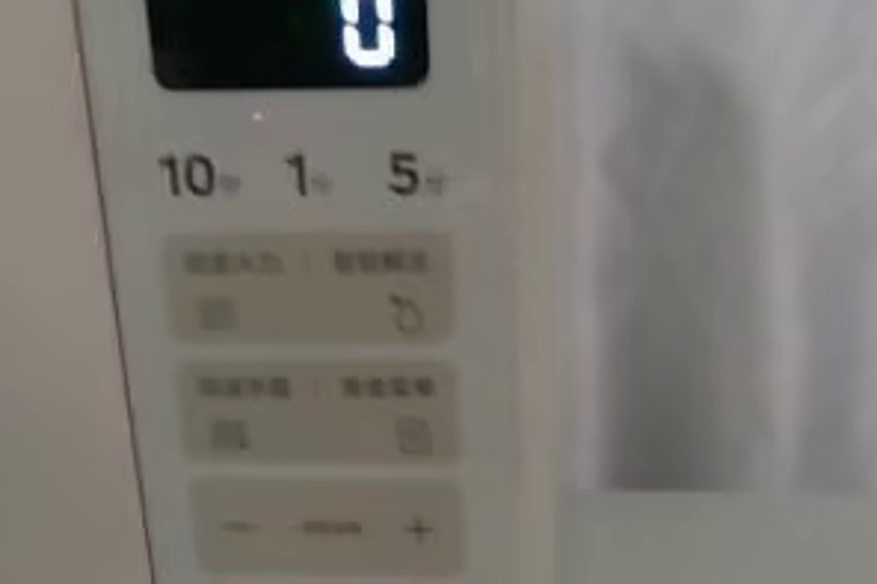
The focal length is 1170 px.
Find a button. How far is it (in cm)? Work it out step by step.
Pixel: (256, 526)
Endpoints: (193, 524), (459, 530)
Size in the image = sqrt((459 - 193)**2 + (530 - 524)**2) = 266 px
Actual size ~ 5.8 cm
Distance from the camera = focal length * actual size / size in the image = 1170 * 5.8 / 266 = 25.5 cm
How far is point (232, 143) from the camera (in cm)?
22.4
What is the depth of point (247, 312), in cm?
23.5
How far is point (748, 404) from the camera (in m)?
0.609
